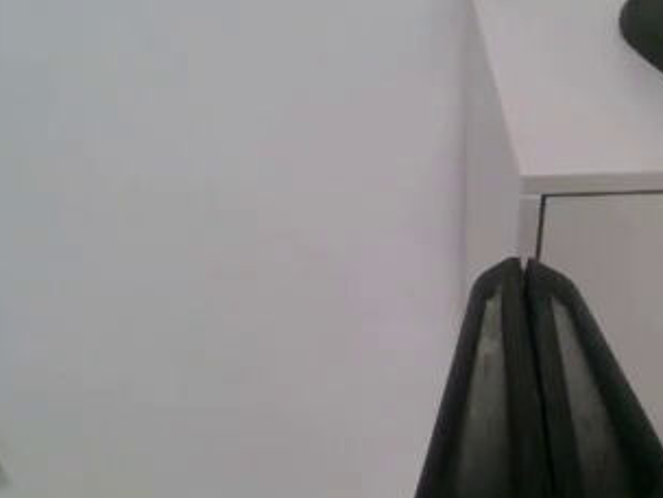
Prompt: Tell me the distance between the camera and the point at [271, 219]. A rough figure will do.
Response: Roughly 24 inches

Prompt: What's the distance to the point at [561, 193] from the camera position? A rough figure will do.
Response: Roughly 11 inches

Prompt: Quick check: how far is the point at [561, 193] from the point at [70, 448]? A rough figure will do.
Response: Roughly 26 inches

